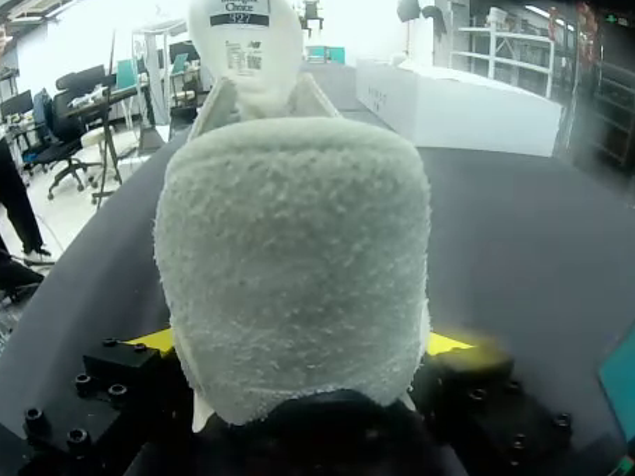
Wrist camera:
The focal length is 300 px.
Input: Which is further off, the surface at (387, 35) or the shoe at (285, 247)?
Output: the surface at (387, 35)
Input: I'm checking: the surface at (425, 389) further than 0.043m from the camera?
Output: yep
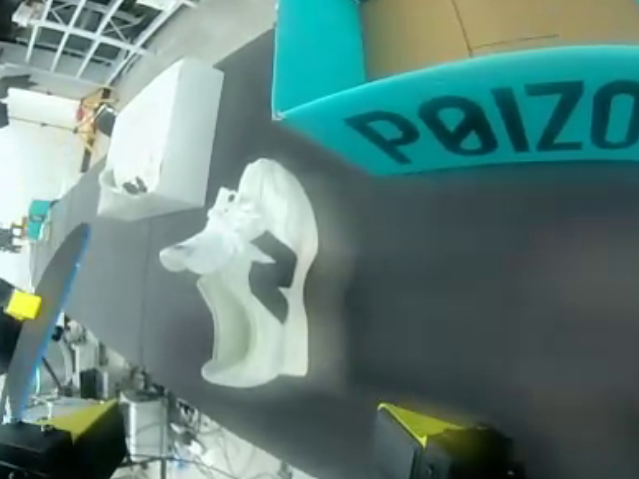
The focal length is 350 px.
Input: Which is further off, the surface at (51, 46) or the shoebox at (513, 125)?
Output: the surface at (51, 46)
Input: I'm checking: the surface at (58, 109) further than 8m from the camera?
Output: nope
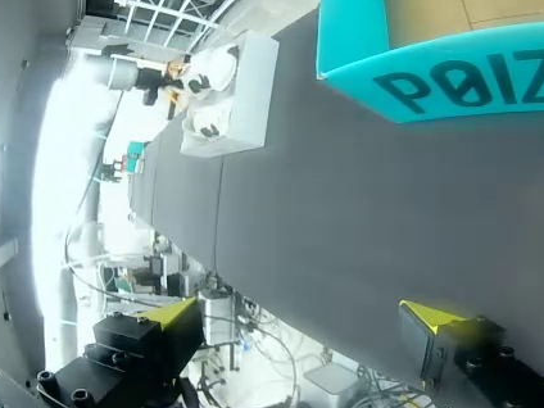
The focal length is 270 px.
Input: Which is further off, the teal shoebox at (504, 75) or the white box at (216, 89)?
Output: the white box
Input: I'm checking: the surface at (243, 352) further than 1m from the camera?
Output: yep
